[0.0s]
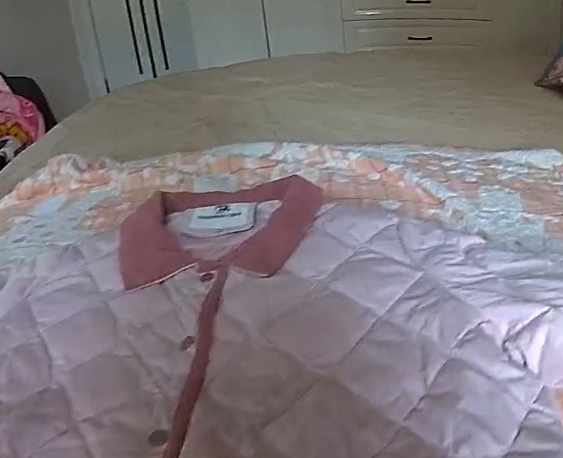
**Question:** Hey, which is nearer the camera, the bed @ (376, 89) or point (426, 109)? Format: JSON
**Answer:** {"estimate": "point (426, 109)"}

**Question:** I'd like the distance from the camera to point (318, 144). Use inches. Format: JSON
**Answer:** {"estimate_in": 29.6}

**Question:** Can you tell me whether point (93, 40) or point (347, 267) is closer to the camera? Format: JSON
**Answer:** {"estimate": "point (347, 267)"}

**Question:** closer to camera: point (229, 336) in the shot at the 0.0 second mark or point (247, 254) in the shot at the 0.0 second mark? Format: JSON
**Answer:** {"estimate": "point (229, 336) in the shot at the 0.0 second mark"}

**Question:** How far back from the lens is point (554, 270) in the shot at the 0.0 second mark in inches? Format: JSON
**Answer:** {"estimate_in": 15.1}

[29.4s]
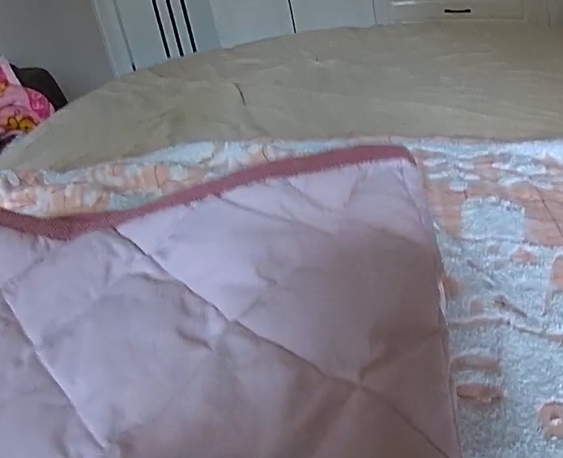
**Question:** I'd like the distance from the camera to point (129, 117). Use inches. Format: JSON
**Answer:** {"estimate_in": 39.6}

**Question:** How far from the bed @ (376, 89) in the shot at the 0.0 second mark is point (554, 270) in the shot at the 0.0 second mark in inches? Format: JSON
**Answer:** {"estimate_in": 32.9}

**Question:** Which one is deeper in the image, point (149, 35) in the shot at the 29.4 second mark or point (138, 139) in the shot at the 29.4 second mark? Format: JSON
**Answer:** {"estimate": "point (149, 35) in the shot at the 29.4 second mark"}

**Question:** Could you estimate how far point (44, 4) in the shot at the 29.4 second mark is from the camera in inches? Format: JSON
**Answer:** {"estimate_in": 101.4}

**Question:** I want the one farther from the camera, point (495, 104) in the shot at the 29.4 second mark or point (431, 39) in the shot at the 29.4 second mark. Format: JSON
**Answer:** {"estimate": "point (431, 39) in the shot at the 29.4 second mark"}

